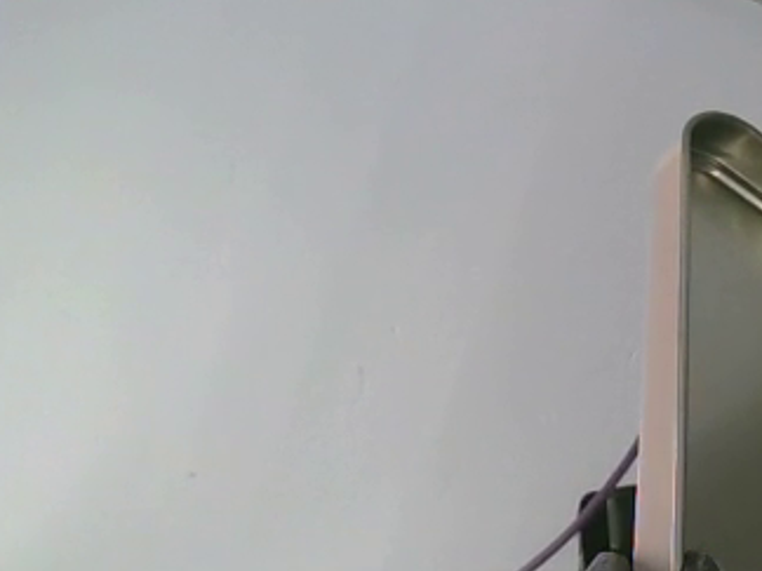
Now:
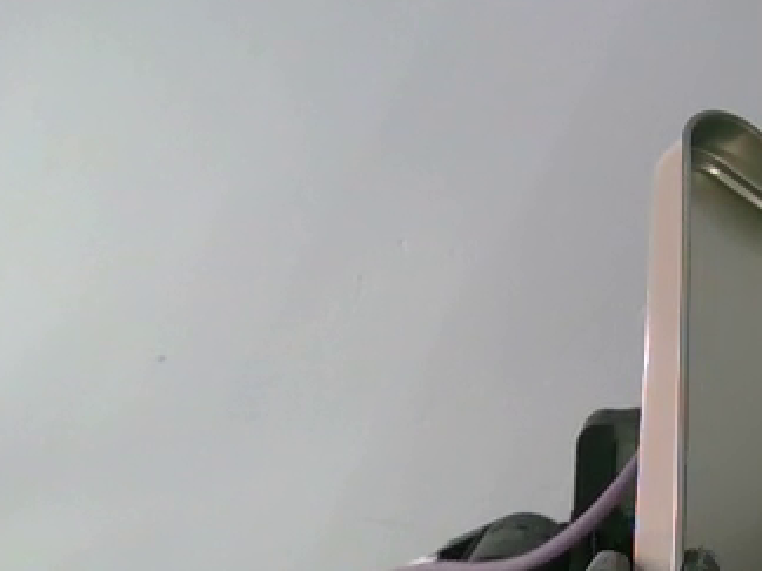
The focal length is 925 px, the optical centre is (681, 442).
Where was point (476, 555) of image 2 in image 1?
moved
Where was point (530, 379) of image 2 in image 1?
[536, 440]
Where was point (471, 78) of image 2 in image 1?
[433, 161]
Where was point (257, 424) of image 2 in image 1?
[287, 523]
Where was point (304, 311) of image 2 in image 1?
[313, 409]
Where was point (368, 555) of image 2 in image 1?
out of view
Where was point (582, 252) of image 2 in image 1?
[565, 309]
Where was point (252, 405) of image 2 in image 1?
[280, 506]
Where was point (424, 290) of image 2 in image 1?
[421, 370]
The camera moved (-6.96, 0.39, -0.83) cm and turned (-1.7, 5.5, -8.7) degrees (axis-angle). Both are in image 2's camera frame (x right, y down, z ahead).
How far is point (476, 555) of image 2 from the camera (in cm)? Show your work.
In image 1: it moved, so can't triangulate
Estimated depth ≈ 46.0 cm
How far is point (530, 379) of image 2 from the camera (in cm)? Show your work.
In image 1: (536, 440)
Lens distortion: small
Corrected for the turn = (536, 440) rotated by (1.7, -5.5, 8.7) degrees = (448, 383)
Parallax in x = 448 − 530 = -82 px
Pixels from centre = 448 − 681 = -233 px
Depth = (focal length × move right − pixels from centre × move ahead) ÷ parallax = (925 × (-6.96) − (-233) × (-0.83)) ÷ (-82) = (-6438 − 193.39) ÷ (-82) = -6631.39 ÷ (-82) = 80.9 cm
